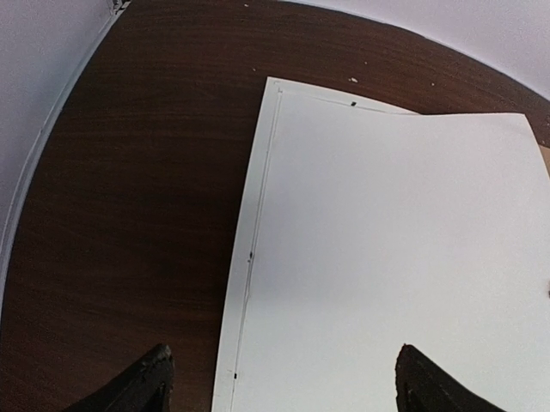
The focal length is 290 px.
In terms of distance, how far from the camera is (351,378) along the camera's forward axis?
22.1 centimetres

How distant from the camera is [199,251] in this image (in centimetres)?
24.3

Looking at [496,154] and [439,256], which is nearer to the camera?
[439,256]

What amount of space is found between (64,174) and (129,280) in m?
0.14

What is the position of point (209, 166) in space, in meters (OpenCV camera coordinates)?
(-0.070, -0.047, 0.270)

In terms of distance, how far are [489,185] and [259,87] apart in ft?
1.05

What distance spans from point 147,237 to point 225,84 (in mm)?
192

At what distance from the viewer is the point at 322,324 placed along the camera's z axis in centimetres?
23.4

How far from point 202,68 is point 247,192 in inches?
7.02

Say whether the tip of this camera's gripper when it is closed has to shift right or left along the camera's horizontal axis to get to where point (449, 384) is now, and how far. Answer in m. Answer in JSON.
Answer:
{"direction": "right", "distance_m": 0.045}

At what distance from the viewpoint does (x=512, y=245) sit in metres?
0.29

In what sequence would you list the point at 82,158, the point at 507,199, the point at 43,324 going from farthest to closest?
the point at 507,199, the point at 82,158, the point at 43,324

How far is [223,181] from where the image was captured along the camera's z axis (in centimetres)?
26.7

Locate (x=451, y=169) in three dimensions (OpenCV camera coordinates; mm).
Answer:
(208, -56, 311)

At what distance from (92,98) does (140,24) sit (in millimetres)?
155

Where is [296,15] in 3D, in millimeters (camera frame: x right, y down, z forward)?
(23, -308, 375)

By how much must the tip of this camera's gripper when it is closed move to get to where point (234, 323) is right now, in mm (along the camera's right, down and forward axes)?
(-41, 36, 131)

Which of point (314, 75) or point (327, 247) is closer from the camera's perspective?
point (327, 247)

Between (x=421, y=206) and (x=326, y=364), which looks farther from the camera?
(x=421, y=206)

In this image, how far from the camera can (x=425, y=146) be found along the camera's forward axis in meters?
0.32

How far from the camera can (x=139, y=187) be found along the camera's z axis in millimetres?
254

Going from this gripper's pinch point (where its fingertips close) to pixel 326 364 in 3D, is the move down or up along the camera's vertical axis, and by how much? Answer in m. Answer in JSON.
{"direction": "down", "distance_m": 0.075}

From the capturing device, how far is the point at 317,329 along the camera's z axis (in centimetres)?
23.2

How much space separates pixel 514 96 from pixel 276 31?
473 mm

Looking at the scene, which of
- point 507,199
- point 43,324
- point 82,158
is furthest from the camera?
point 507,199

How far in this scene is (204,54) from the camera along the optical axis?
0.32 m

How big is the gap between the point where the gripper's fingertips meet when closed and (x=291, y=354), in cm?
14.4
